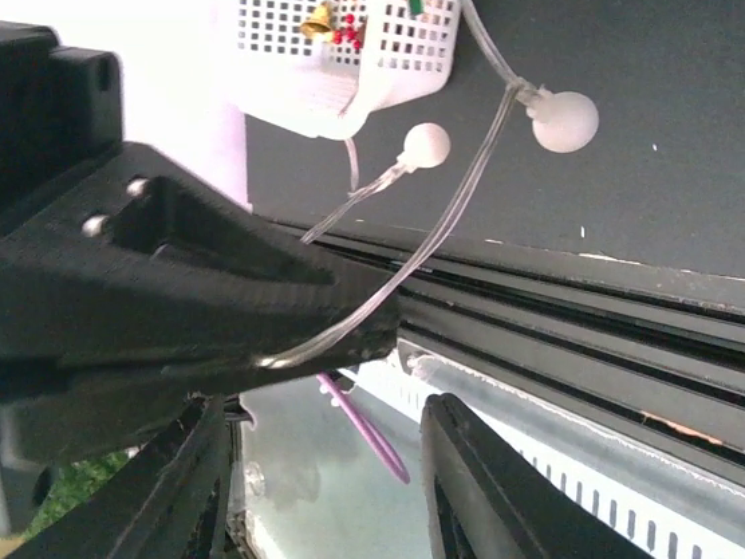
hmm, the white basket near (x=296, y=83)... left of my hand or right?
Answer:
left
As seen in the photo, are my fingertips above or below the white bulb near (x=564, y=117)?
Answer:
below
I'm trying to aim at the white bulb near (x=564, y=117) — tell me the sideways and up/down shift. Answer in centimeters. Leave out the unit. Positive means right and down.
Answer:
[6.0, -4.2]
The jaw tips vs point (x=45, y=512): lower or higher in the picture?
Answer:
higher
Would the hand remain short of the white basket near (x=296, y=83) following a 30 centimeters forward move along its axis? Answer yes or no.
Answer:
yes
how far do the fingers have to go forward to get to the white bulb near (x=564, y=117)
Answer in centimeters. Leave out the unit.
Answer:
6.2
